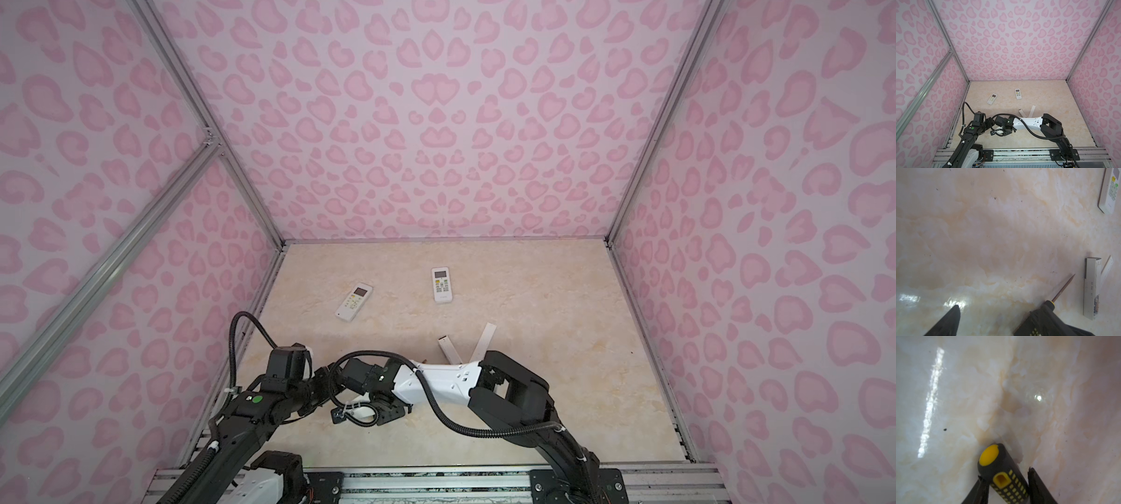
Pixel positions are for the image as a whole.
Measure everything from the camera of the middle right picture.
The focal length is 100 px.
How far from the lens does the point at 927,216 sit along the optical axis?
10.3 centimetres

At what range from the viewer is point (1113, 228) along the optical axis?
1.177 feet

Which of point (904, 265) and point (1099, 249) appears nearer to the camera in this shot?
point (904, 265)

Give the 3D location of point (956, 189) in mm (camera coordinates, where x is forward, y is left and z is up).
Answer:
(117, 63, 71)

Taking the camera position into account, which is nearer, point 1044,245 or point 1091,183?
point 1044,245

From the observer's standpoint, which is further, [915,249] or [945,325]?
[915,249]

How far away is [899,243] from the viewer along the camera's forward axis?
92 millimetres

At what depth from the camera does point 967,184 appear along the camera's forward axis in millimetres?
123

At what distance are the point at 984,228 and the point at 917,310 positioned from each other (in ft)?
0.387

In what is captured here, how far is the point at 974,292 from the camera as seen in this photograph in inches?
5.28

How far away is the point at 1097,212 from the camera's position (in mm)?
297

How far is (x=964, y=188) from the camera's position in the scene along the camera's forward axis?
12.1cm

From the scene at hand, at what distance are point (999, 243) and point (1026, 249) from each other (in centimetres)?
5.2

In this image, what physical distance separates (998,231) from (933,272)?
0.095 metres

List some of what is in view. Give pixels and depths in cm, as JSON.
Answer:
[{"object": "opened remote", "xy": [1089, 288], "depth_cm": 27.5}]

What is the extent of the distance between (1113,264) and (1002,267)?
429 millimetres

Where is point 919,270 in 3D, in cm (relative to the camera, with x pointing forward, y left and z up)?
(10.1, 9.8, -1.9)

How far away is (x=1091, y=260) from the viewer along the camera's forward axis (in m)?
0.268
